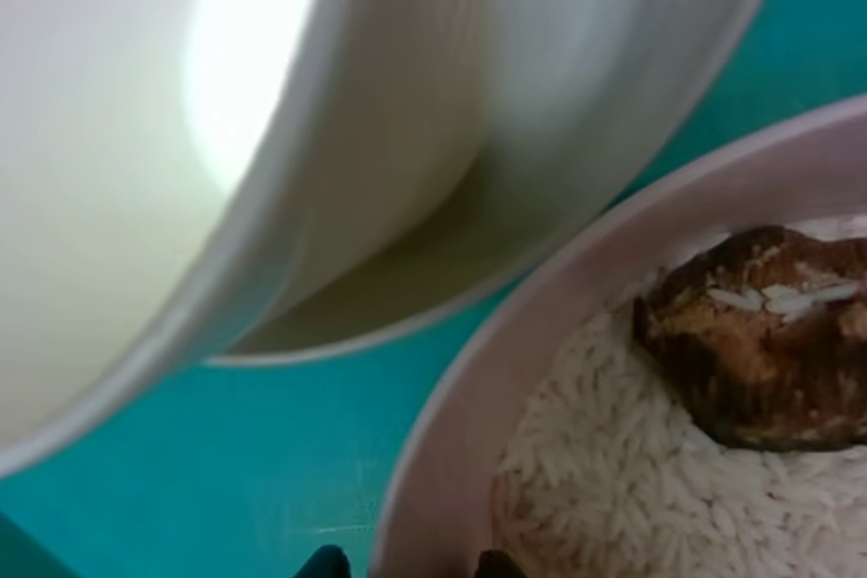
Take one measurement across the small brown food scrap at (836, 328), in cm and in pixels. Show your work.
True size ≈ 3.0 cm
Opposite edges: (836, 240), (836, 449)
Apparent size = 449 - 240 = 209 px
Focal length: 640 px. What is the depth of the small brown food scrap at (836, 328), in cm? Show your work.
Depth = focal length · true size / apparent size = 640 · 3.0 / 209 = 9.2 cm
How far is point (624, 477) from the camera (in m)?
0.104
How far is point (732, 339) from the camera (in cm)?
9.0
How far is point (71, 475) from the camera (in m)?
0.145
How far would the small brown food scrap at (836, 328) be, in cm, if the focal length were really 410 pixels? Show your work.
Depth = focal length · true size / apparent size = 410 · 3.0 / 209 = 5.9 cm
